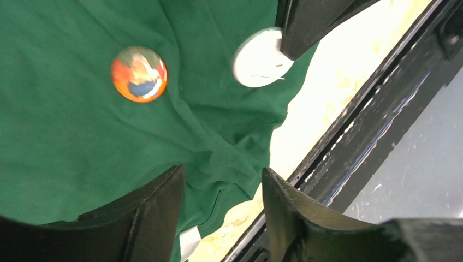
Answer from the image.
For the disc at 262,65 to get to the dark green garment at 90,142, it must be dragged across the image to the left.
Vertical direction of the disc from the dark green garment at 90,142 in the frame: up
